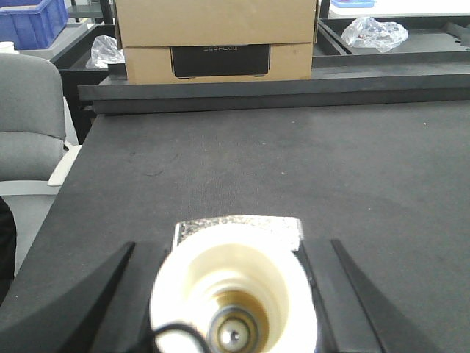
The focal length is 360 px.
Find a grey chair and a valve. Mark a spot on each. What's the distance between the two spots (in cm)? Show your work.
Grey chair: pixel (30, 118), depth ≈ 108.7 cm
Valve: pixel (236, 287), depth ≈ 10.9 cm
Difference in the image plane ≈ 60.9 cm
Depth difference = 108.7 − 10.9 = 97.8 cm
Total distance = √(difference in the image plane² + depth difference²) = √(60.9² + 97.8²) = 115.2 cm
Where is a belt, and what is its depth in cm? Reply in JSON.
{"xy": [293, 162], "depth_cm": 76.2}
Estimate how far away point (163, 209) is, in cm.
64.1
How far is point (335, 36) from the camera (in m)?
1.503
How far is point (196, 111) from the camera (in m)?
0.948
